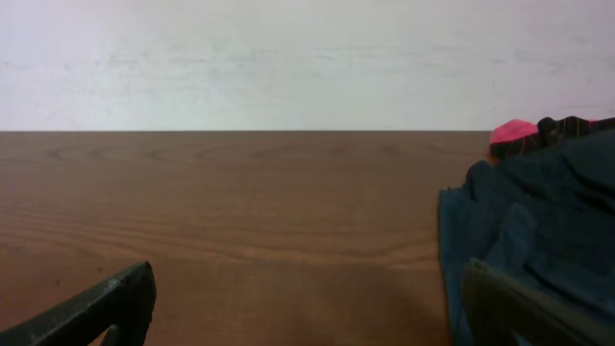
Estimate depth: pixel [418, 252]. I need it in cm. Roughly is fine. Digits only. 33
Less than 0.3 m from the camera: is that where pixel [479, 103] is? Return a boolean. false
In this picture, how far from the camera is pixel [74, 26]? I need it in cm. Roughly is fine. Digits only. 56
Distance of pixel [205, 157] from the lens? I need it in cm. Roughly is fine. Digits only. 54
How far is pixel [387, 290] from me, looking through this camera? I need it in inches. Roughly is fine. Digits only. 11
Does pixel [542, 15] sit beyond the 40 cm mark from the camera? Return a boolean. true
